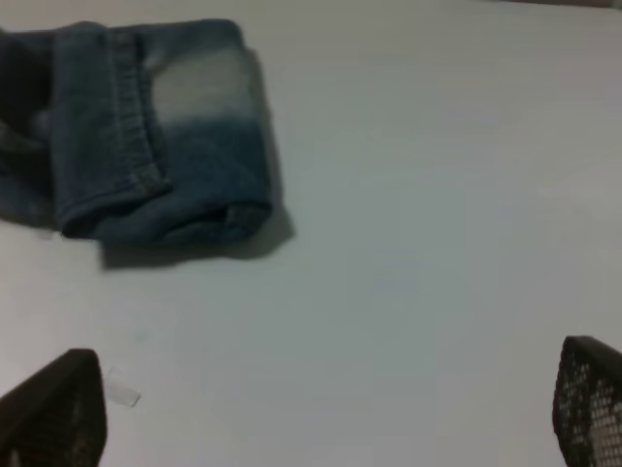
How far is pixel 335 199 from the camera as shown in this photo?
0.478 m

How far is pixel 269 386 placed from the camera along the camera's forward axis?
38.4cm

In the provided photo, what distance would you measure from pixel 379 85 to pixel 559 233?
214 millimetres

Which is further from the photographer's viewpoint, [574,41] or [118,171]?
[574,41]

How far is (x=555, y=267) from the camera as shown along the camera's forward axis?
1.463ft

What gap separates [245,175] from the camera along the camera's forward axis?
1.455ft

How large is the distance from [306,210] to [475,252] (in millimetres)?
134

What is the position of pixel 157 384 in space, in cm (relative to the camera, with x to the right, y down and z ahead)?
(-10.0, 9.7, 38.3)

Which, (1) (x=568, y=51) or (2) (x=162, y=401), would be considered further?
(1) (x=568, y=51)

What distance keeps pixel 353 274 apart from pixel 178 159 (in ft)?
0.523

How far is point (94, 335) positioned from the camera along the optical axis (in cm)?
40.2

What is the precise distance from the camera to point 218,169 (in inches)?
17.56

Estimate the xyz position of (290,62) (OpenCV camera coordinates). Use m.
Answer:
(-0.023, -0.166, 0.577)

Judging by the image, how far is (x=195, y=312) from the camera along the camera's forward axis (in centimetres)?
41.4

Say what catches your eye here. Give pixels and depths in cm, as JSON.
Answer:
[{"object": "shorts", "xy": [147, 136], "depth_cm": 46.2}]

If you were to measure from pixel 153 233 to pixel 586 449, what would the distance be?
35.3cm

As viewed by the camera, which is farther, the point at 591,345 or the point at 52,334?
the point at 52,334

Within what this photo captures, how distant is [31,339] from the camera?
0.399m
